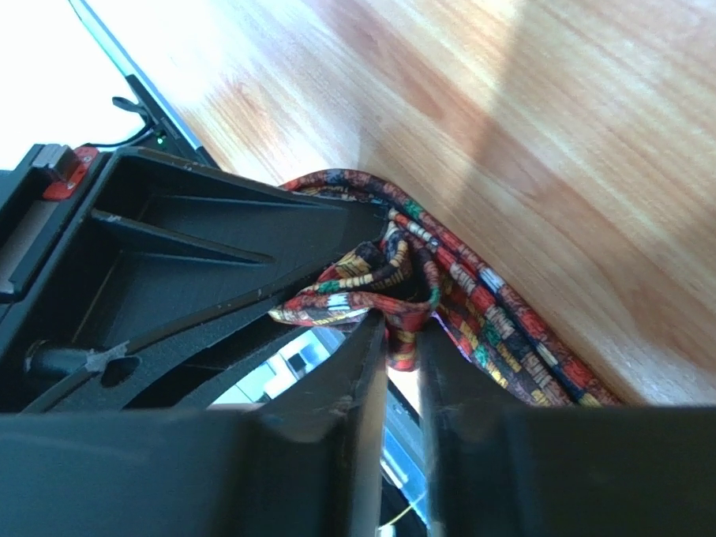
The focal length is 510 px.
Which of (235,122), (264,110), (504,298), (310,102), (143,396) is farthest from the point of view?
(235,122)

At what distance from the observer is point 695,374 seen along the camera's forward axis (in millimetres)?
83

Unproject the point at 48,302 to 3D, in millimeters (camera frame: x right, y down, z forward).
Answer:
(-74, 8, 130)

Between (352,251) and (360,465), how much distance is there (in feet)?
0.244

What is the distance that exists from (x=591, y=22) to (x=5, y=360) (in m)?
0.132

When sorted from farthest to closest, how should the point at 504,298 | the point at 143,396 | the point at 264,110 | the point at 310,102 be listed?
the point at 264,110 → the point at 310,102 → the point at 143,396 → the point at 504,298

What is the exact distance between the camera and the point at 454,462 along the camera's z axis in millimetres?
47

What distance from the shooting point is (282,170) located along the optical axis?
25.5 cm

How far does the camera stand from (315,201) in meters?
0.154

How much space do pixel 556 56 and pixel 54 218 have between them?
129 mm

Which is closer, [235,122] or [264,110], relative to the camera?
[264,110]

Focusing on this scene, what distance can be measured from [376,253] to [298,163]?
3.70 inches

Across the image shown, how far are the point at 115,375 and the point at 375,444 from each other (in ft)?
0.213

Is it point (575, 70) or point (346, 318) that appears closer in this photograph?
point (575, 70)

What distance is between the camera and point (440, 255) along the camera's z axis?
135mm

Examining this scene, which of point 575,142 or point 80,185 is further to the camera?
point 80,185

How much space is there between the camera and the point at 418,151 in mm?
123

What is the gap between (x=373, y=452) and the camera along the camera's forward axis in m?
0.101

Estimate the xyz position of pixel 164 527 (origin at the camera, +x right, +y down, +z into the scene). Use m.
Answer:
(-0.011, 0.015, 0.031)

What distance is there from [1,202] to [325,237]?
3.23 inches

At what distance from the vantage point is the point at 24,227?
14.0cm

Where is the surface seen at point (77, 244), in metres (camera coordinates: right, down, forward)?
(-0.072, -0.006, 0.138)

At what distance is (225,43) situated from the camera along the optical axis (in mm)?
207
